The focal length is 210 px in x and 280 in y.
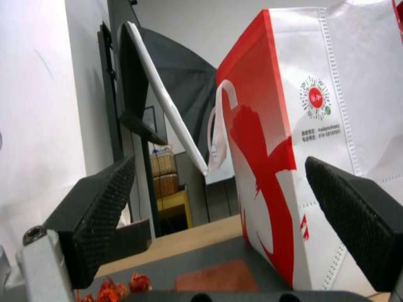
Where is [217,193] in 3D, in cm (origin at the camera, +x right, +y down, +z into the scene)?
(25.8, 53.2, 346.1)

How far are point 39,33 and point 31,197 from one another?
21.29 inches

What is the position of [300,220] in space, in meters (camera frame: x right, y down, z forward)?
(0.130, 0.069, 0.270)

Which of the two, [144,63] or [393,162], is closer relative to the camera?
[393,162]

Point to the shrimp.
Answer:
(113,289)

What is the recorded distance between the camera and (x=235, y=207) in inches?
132.27

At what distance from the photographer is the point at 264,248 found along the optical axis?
38.1 centimetres

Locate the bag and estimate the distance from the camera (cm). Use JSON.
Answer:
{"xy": [294, 126], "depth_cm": 27.0}

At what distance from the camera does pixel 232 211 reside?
11.180 feet

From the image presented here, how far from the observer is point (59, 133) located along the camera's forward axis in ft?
2.89

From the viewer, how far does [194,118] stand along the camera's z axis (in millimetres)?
1037

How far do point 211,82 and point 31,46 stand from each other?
0.84 m

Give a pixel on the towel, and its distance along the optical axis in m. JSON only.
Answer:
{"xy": [214, 276], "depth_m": 0.362}

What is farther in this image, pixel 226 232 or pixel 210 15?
pixel 210 15

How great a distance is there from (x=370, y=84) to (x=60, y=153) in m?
1.05

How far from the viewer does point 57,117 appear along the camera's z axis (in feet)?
2.89

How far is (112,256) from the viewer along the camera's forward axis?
2.476 feet

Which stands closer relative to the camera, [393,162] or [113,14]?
[393,162]

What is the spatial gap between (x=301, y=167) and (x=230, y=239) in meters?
0.42

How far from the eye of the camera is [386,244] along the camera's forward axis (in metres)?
0.07
